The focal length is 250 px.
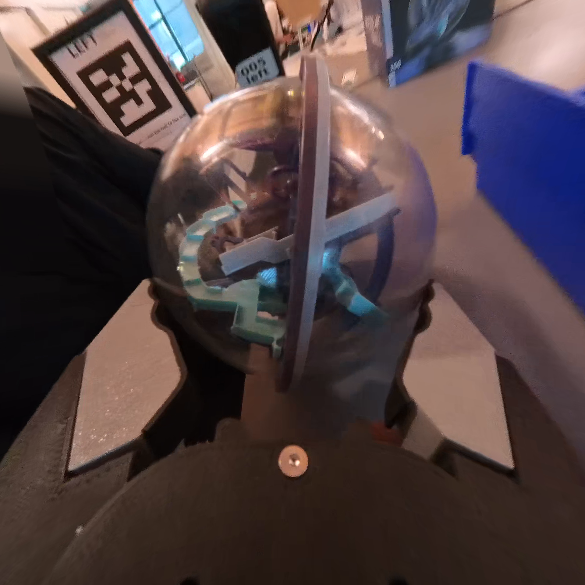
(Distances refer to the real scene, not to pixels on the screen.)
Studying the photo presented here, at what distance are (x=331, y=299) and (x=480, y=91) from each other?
0.648 feet

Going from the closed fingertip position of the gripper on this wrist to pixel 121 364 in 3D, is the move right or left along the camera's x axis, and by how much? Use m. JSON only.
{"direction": "left", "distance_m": 0.052}

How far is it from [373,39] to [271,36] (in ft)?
1.429

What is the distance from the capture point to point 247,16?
0.189 metres

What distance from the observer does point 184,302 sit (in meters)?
0.102

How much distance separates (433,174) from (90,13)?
84.4 cm

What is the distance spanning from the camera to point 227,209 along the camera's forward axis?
9.4 centimetres

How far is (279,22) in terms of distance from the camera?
218.9cm

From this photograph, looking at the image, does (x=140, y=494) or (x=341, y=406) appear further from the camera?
(x=341, y=406)

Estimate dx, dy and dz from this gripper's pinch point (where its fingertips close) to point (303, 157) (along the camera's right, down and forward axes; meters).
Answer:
(0.004, -0.027, -0.077)

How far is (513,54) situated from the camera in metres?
0.364

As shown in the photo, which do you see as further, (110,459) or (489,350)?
(489,350)

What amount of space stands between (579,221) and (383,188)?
11.2 cm

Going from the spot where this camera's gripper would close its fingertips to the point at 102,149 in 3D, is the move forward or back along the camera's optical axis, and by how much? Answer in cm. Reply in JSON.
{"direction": "forward", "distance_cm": 19.3}

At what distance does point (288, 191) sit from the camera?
89 millimetres

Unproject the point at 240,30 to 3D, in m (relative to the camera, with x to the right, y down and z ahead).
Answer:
(-0.042, -0.210, 0.197)

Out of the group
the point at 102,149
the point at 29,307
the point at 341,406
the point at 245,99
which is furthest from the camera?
the point at 102,149

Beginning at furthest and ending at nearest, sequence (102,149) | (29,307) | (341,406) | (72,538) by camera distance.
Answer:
1. (102,149)
2. (29,307)
3. (341,406)
4. (72,538)

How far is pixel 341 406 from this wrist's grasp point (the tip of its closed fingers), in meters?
0.095

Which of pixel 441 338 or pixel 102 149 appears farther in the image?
pixel 102 149

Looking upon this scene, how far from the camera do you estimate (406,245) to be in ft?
0.308

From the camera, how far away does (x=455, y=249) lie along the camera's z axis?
0.200 metres

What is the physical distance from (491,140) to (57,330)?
0.438m

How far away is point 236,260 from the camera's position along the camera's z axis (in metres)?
0.090

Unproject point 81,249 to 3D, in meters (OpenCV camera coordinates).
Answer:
(-0.265, -0.053, 0.308)

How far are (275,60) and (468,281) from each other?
0.257 meters

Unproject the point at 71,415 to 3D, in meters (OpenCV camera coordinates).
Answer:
(-0.055, 0.031, 0.061)
